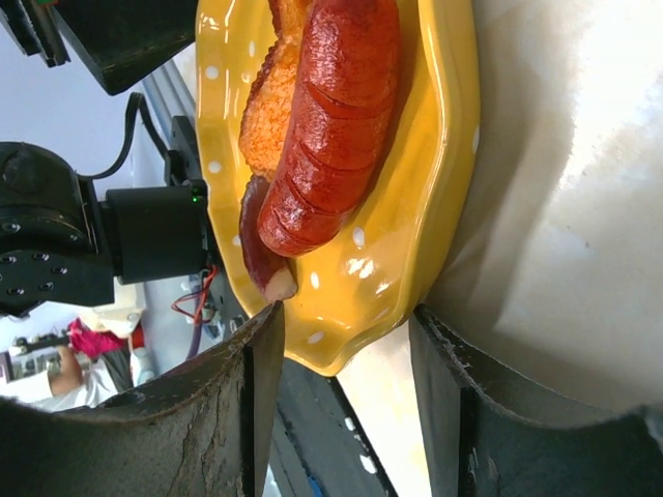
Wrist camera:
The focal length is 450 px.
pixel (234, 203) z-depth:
0.270 m
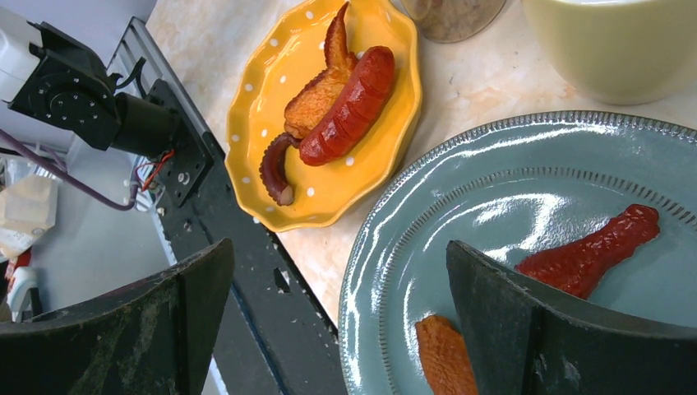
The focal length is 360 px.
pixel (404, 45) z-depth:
0.243 m
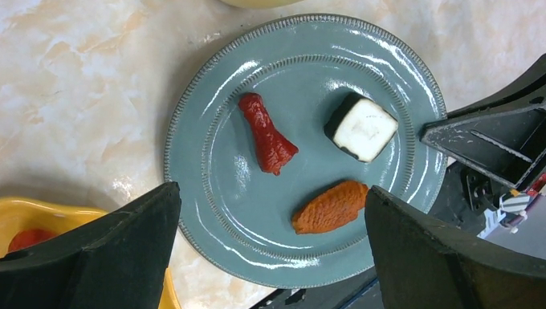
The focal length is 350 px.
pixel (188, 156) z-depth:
0.245 m
